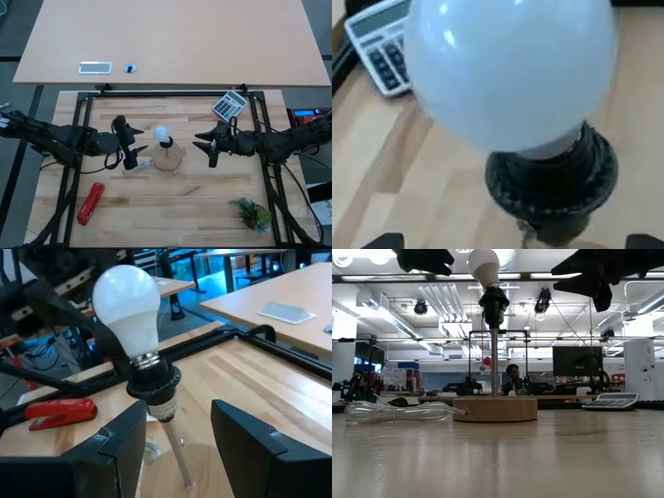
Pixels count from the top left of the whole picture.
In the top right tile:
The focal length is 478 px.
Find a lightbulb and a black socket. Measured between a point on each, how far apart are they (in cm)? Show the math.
Lightbulb: pixel (510, 44), depth ~ 11.9 cm
Black socket: pixel (551, 181), depth ~ 18.6 cm
Gap across the image ~ 4.2 cm
Depth gap = 18.6 - 11.9 = 6.7 cm
Straight-line distance = sqrt(gap across the image**2 + depth gap**2) = sqrt(4.2**2 + 6.7**2) = 7.9 cm
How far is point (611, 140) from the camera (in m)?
0.470
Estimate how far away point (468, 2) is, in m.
0.121
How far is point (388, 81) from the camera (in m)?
0.580
